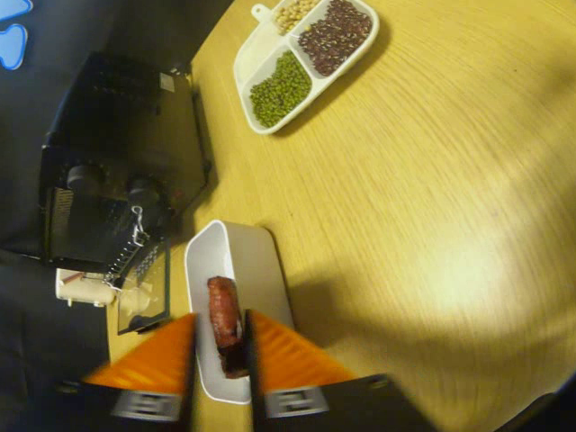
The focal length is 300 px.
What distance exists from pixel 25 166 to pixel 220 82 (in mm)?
593

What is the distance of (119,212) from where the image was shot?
0.988 ft

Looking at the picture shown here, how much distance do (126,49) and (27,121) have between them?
0.30 m

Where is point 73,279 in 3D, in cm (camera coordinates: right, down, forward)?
(-52.1, 19.9, 55.7)

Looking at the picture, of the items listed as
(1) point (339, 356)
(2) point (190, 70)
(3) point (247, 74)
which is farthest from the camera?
(2) point (190, 70)

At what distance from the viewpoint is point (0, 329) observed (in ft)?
2.34

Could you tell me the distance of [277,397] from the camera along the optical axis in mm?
72

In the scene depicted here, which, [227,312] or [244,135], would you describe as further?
[244,135]

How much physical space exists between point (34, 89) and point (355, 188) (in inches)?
23.68

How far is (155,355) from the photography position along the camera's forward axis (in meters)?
0.10

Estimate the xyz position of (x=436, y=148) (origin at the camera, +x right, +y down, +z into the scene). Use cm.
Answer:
(8.4, -3.9, 14.1)

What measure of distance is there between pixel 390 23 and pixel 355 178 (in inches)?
5.22

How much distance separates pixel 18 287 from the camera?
27.51 inches

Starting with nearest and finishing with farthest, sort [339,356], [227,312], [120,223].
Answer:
[227,312] < [339,356] < [120,223]

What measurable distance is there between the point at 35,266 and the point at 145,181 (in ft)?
3.17

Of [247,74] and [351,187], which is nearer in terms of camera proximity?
[351,187]

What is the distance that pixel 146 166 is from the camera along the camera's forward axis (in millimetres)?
249

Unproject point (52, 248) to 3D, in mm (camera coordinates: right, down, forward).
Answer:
(-355, 68, 332)

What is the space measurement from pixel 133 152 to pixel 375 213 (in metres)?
0.22

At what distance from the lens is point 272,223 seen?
0.767 feet

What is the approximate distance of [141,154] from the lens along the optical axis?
0.804ft

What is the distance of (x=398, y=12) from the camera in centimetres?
14.7

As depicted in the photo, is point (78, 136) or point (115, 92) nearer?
point (78, 136)
